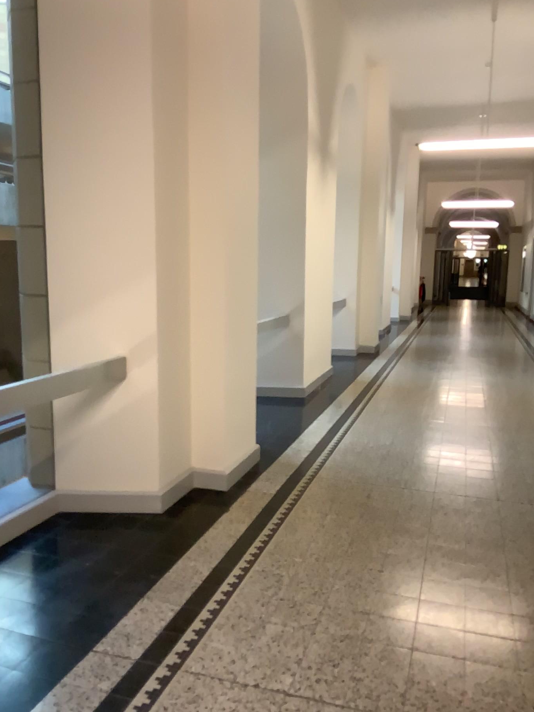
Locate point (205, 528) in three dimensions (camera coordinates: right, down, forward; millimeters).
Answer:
(-356, 991, 3601)

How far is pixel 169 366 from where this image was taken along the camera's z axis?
151 inches

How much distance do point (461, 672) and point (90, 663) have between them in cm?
140

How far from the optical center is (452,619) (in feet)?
8.79

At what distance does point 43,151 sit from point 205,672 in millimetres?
2809

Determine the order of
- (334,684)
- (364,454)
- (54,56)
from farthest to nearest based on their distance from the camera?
(364,454) → (54,56) → (334,684)

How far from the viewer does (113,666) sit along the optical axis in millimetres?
2341

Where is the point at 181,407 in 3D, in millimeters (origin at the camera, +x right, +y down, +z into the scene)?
(-547, 328, 4005)

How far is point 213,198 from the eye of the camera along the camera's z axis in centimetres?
407

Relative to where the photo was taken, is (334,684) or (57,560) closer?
(334,684)

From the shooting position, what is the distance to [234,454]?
4.49 metres

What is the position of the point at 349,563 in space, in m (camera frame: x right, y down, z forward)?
(0.42, 1.06, 3.18)

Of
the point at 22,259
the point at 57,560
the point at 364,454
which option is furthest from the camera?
the point at 364,454

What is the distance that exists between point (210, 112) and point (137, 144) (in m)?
0.71

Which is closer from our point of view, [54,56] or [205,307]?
[54,56]

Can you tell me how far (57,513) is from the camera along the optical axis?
3.73 metres

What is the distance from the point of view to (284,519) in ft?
12.2

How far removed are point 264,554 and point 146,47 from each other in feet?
9.20

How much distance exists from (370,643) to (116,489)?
6.18 feet

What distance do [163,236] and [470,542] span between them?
8.09ft

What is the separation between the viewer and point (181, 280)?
12.8 feet

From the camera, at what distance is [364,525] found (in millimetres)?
3636

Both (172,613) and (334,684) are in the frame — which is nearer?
(334,684)
